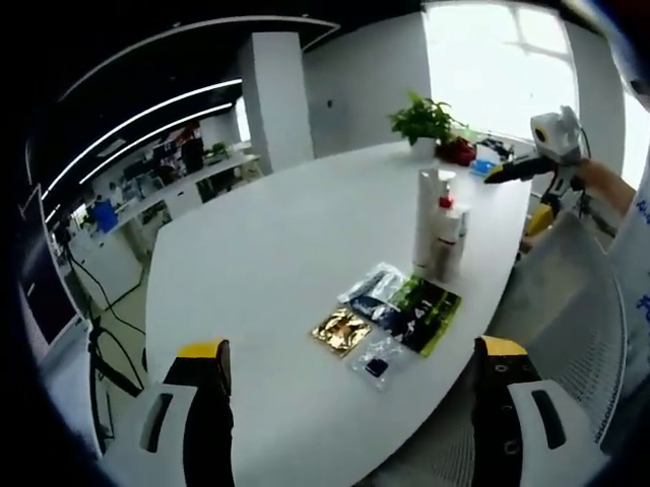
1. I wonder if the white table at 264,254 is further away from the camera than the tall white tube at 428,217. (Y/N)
Y
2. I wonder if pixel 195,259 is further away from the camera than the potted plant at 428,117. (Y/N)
N
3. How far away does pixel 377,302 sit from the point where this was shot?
314 mm
